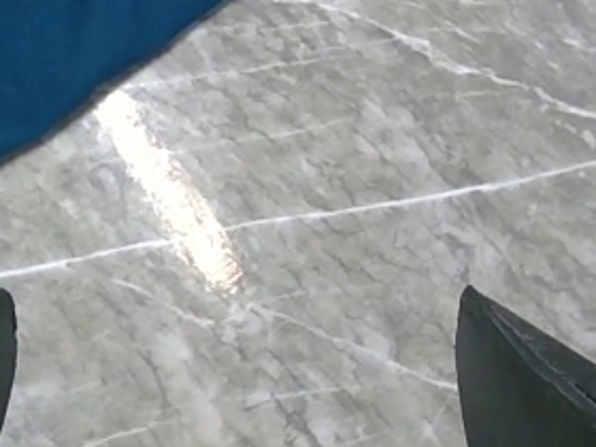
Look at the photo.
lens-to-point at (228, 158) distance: 0.372 metres
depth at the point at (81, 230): 0.356 metres
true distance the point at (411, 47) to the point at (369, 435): 0.180 metres
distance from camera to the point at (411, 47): 0.398 metres
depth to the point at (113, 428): 0.333 metres
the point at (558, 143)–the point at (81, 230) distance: 0.219 metres
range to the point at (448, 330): 0.359 metres
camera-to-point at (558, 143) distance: 0.390 metres
